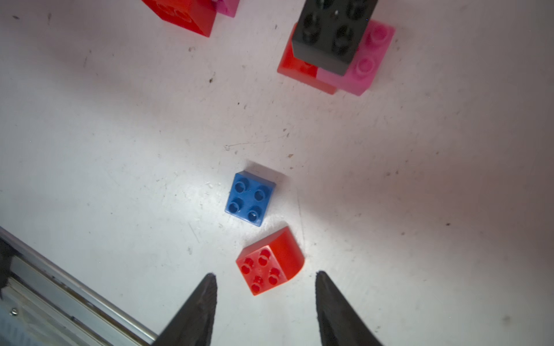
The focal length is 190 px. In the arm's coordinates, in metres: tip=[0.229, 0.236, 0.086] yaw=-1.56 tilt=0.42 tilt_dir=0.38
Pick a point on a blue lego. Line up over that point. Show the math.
Blue lego: pixel (251, 197)
Going straight down, the gripper lands at: (282, 230)
Error right in the picture ≈ -0.025 m
Error up in the picture ≈ 0.028 m
Picture right, in the arm's axes = (cos(yaw), sin(yaw)) = (cos(-1.56), sin(-1.56)) = (0.011, -1.000)
Picture up, in the arm's axes = (-sin(yaw), cos(yaw)) = (1.000, 0.011)
Move = error right × picture right + error up × picture up = -0.025 × (0.011, -1.000) + 0.028 × (1.000, 0.011) = (0.028, 0.025) m
Goal = tip + move = (0.229, 0.236) + (0.028, 0.025) = (0.257, 0.261) m
Length of the move = √(0.028² + 0.025²) = 0.038 m
Already lined up (within 0.02 m)? 0.038 ≥ 0.02, so no
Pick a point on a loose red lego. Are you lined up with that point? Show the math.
Loose red lego: pixel (270, 262)
Going straight down, the gripper lands at: (282, 230)
Error right in the picture ≈ -0.009 m
Error up in the picture ≈ -0.022 m
Picture right, in the arm's axes = (cos(yaw), sin(yaw)) = (cos(-1.56), sin(-1.56)) = (0.011, -1.000)
Picture up, in the arm's axes = (-sin(yaw), cos(yaw)) = (1.000, 0.011)
Move = error right × picture right + error up × picture up = -0.009 × (0.011, -1.000) + (-0.022) × (1.000, 0.011) = (-0.022, 0.009) m
Goal = tip + move = (0.229, 0.236) + (-0.022, 0.009) = (0.207, 0.245) m
Length of the move = √((-0.022)² + 0.009²) = 0.024 m
Lined up (within 0.02 m)? 0.024 ≥ 0.02, so no
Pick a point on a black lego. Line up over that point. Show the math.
Black lego: pixel (329, 30)
Going straight down, the gripper lands at: (282, 230)
Error right in the picture ≈ 0.027 m
Error up in the picture ≈ 0.118 m
Picture right, in the arm's axes = (cos(yaw), sin(yaw)) = (cos(-1.56), sin(-1.56)) = (0.011, -1.000)
Picture up, in the arm's axes = (-sin(yaw), cos(yaw)) = (1.000, 0.011)
Move = error right × picture right + error up × picture up = 0.027 × (0.011, -1.000) + 0.118 × (1.000, 0.011) = (0.118, -0.026) m
Goal = tip + move = (0.229, 0.236) + (0.118, -0.026) = (0.347, 0.210) m
Length of the move = √(0.118² + (-0.026)²) = 0.121 m
Already lined up (within 0.02 m)? 0.121 ≥ 0.02, so no
